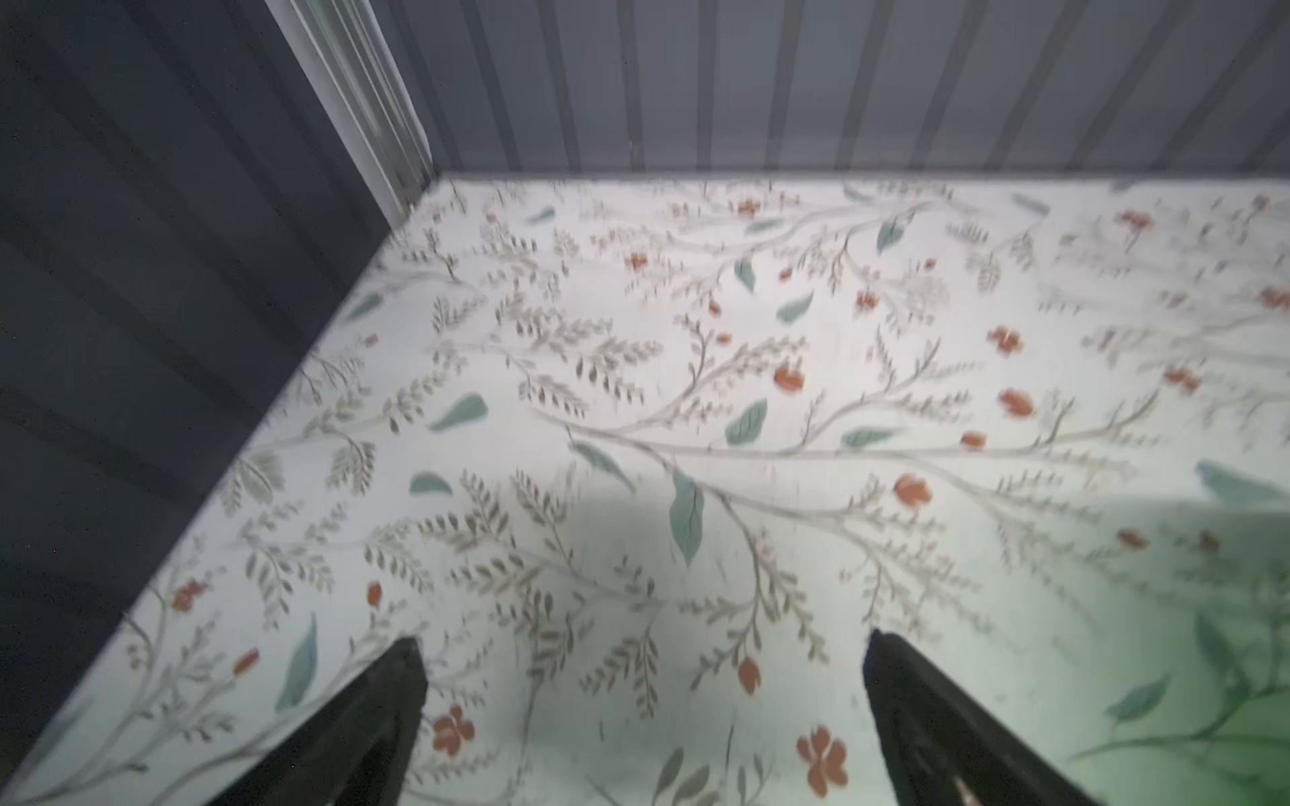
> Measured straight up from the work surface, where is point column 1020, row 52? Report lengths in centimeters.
5.6
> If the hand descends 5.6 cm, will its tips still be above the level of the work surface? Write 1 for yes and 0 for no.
1
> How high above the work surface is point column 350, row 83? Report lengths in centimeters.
6.8
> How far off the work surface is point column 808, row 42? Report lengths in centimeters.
6.6
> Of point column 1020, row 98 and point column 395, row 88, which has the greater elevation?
point column 395, row 88
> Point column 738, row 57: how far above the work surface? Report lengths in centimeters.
5.9
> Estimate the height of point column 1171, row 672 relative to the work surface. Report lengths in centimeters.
0.0
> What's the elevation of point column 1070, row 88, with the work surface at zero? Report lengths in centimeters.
3.5
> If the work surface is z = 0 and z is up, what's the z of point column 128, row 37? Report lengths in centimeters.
12.9
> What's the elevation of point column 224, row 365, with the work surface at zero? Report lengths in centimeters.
0.0
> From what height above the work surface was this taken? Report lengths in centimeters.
18.8
